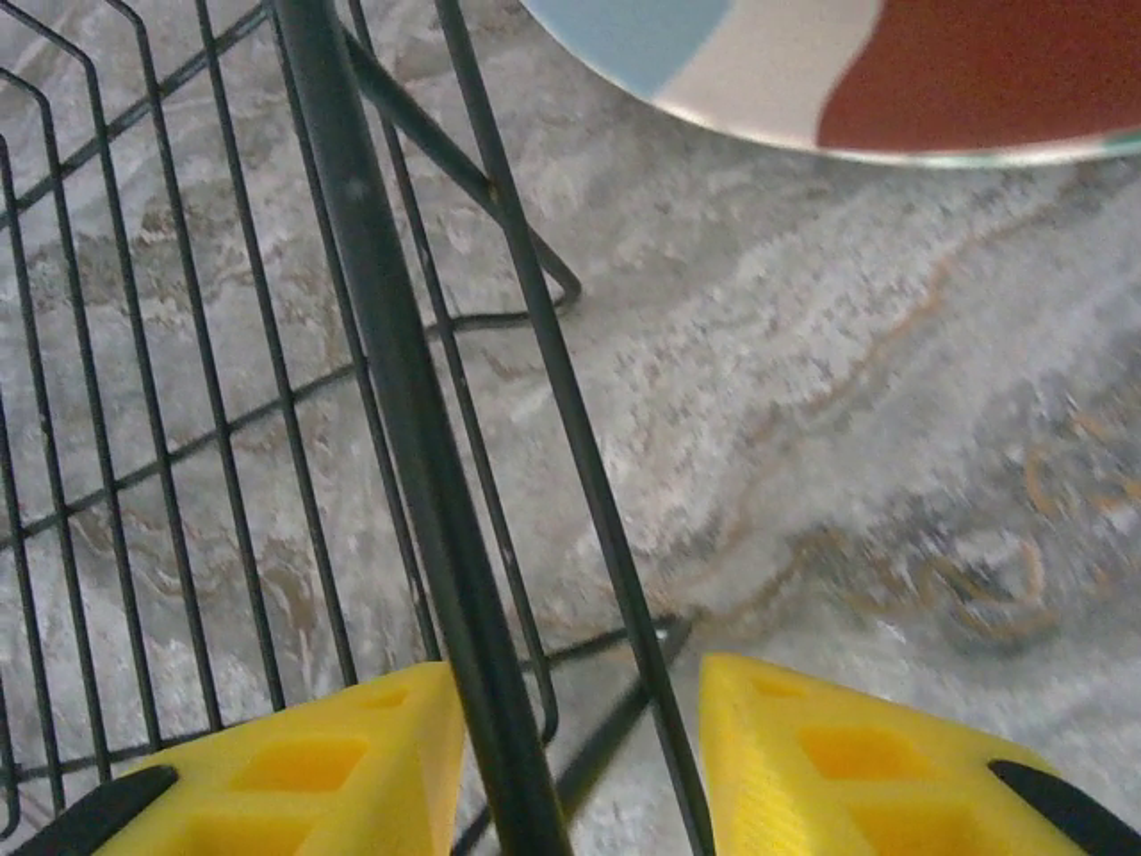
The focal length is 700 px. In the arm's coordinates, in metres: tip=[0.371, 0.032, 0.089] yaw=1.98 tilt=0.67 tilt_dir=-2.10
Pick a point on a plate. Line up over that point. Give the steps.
Plate: at (885, 81)
Where the gripper would land: (715, 604)
Offset right in the image ~ 0.042 m
Offset up in the image ~ 0.101 m
Image right, in the arm's axes = (cos(yaw), sin(yaw)) = (cos(1.98), sin(1.98)) = (-0.398, 0.917)
Image up, in the arm's axes = (-sin(yaw), cos(yaw)) = (-0.917, -0.398)
Move = offset right * image right + offset up * image up = 0.042 * (-0.398, 0.917) + 0.101 * (-0.917, -0.398) = (-0.109, -0.002) m
Goal = tip + move = (0.371, 0.032) + (-0.109, -0.002) = (0.262, 0.030) m
Distance to move = sqrt((-0.109)**2 + (-0.002)**2) = 0.109 m
Lined up to begin with (within 0.02 m)? 0.109 >= 0.02, so no
